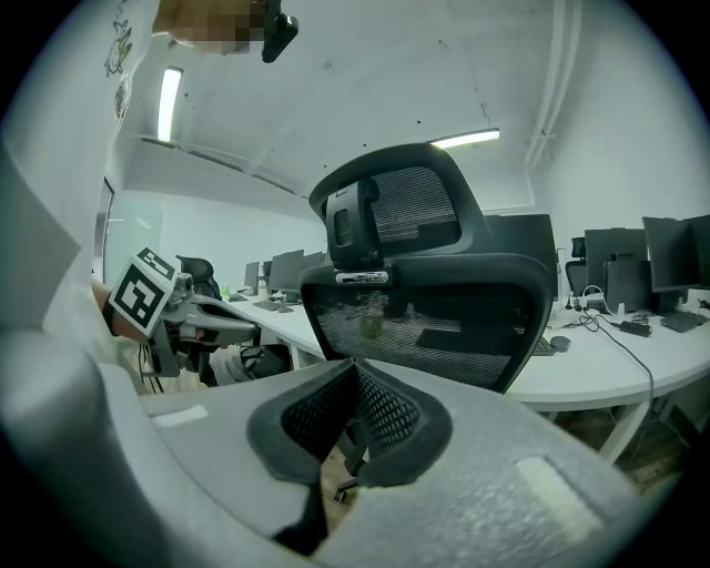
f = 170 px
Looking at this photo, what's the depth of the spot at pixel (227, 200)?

2.46m

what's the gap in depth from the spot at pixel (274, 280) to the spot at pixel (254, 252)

1.44m

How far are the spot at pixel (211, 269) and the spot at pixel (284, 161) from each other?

2.86m

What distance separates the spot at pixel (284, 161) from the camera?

2.71m

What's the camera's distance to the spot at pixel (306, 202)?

4.03m

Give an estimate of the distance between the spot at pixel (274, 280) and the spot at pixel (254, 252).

1.93m

